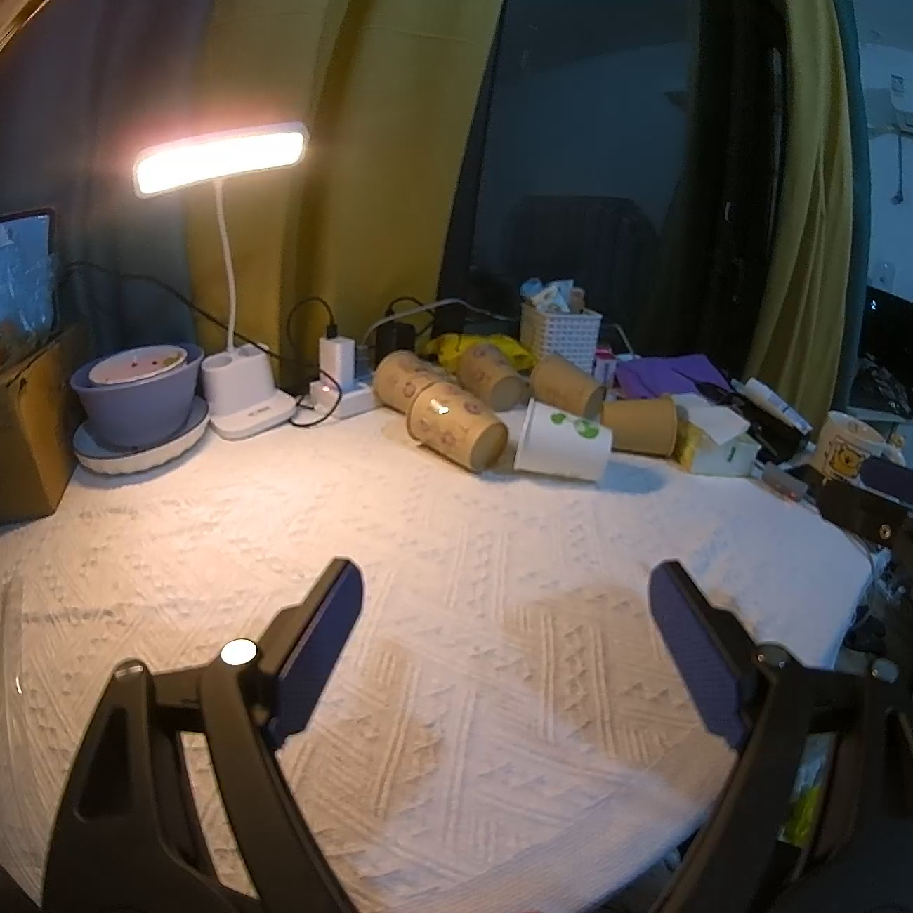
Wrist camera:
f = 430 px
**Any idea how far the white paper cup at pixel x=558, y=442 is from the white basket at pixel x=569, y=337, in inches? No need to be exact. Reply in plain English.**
The white basket at pixel x=569, y=337 lies at a distance from the white paper cup at pixel x=558, y=442 of about 11 inches.

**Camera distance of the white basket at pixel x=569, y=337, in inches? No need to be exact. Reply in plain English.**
In camera coordinates, the white basket at pixel x=569, y=337 has a depth of 25 inches.

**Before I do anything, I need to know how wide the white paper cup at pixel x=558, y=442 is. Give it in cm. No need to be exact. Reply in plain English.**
The true width of the white paper cup at pixel x=558, y=442 is 6 centimetres.

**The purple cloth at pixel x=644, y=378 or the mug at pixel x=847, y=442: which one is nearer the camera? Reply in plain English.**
Of the purple cloth at pixel x=644, y=378 and the mug at pixel x=847, y=442, the lower depth value goes to the mug.

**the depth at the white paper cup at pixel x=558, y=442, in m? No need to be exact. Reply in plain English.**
The camera sees the white paper cup at pixel x=558, y=442 at a depth of 0.39 metres.

